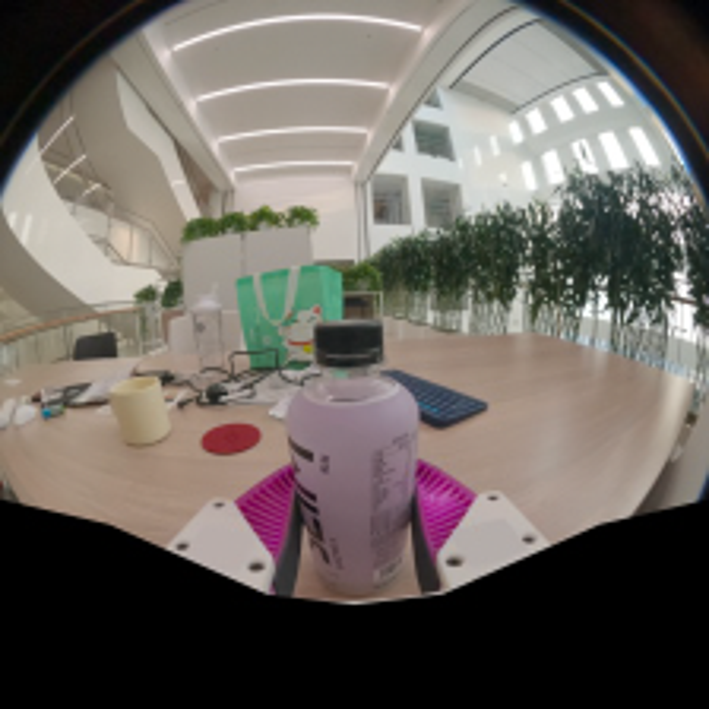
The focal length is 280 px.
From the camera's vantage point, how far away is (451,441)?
33.1cm

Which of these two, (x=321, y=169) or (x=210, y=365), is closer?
(x=210, y=365)

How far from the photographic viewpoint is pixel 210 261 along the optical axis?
2.722 meters

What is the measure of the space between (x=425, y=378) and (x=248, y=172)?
8036 millimetres

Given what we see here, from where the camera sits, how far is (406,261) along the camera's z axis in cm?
440.9

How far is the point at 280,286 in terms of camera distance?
0.669m

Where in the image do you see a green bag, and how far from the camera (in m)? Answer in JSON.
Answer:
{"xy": [295, 308], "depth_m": 0.678}

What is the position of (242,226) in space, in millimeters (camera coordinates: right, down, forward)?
(-1352, -1501, 2833)

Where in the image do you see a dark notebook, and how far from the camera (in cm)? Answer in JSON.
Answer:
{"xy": [435, 400], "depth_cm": 45.0}

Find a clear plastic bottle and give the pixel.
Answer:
[352,451]

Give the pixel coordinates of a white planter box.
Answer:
(251, 270)

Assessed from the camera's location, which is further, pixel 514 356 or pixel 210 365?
pixel 514 356

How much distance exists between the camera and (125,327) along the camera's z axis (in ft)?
11.854

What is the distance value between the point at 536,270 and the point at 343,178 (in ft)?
20.209

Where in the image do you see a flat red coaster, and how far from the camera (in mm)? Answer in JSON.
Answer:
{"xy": [232, 438], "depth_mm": 352}

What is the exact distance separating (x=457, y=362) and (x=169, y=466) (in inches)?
28.05

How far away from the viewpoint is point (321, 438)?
0.092 metres

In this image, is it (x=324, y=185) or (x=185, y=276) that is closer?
(x=185, y=276)

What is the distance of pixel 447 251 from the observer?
3363mm

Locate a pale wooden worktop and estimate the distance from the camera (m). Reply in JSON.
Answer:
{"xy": [539, 397], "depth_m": 0.441}

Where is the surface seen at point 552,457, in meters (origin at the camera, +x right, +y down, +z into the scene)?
(0.238, 0.127, 0.253)

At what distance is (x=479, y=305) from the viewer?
10.052 ft

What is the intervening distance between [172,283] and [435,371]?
11.427ft
